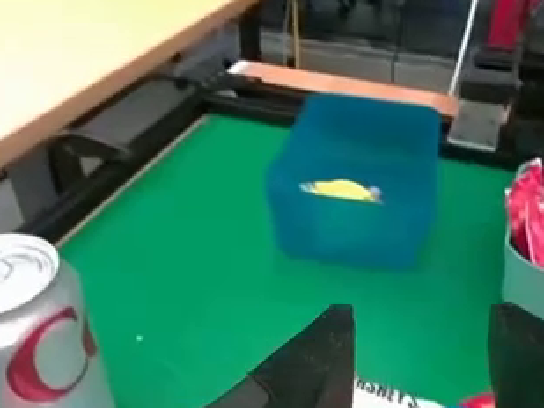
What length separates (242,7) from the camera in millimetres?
1051

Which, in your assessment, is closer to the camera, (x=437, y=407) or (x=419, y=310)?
(x=437, y=407)

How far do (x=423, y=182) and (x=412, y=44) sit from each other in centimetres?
295.1

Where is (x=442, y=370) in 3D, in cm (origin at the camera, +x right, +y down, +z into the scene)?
(11.1, 10.8, 35.4)

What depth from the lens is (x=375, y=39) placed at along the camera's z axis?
3305mm

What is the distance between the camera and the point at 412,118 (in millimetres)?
545

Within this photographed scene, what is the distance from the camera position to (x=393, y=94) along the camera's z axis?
71.5 centimetres

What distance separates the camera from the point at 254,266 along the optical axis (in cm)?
44.4

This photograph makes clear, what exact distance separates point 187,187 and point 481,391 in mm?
318

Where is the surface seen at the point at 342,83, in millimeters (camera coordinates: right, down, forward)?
(95, -158, 753)

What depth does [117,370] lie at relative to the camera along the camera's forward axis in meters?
0.36

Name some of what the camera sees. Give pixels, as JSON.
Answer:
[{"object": "dark blue basket", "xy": [351, 174]}]

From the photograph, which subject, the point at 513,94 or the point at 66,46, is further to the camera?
the point at 66,46

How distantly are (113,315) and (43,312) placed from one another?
16.2cm

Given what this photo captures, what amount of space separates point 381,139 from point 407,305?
8.35 inches

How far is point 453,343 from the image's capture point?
1.221 feet

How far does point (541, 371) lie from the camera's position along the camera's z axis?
7.2 cm

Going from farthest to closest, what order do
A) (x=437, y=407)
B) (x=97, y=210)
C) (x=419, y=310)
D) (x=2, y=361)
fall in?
(x=97, y=210) > (x=419, y=310) > (x=437, y=407) > (x=2, y=361)
